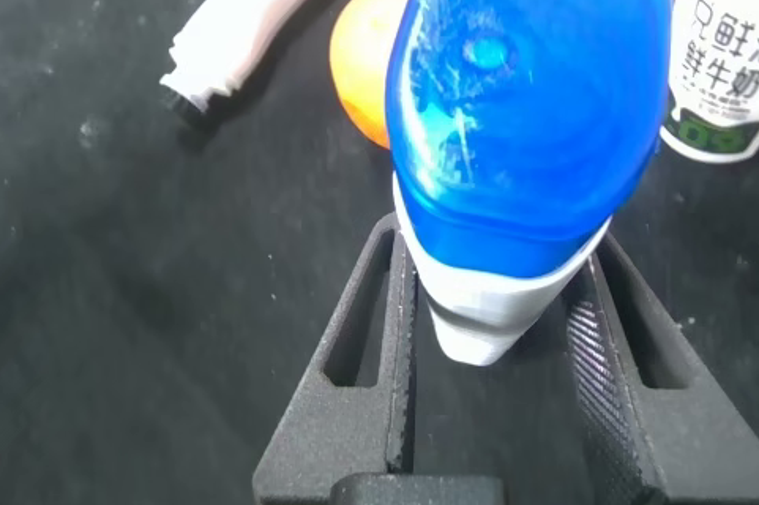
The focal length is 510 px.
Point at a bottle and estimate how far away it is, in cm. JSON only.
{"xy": [527, 71], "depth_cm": 5.6}
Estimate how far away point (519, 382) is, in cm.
22.0
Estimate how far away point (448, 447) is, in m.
0.219
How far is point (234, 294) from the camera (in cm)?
26.7
